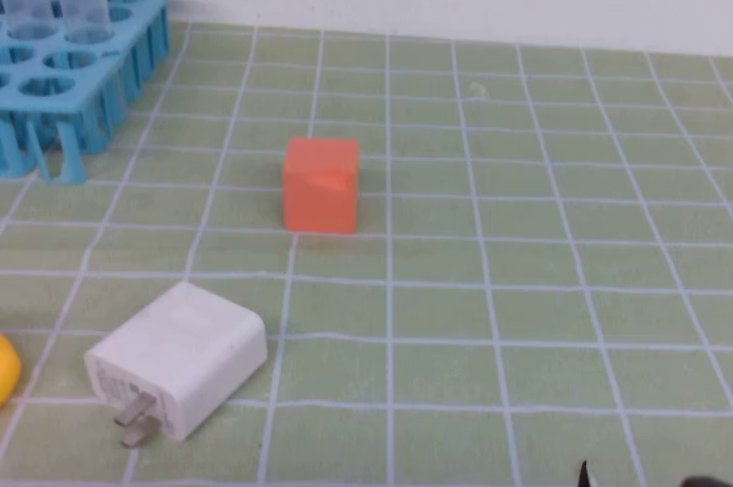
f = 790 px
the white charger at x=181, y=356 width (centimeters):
6
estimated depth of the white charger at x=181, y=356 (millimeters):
310
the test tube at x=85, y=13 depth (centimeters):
46
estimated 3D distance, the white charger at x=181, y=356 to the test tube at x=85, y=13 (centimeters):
27
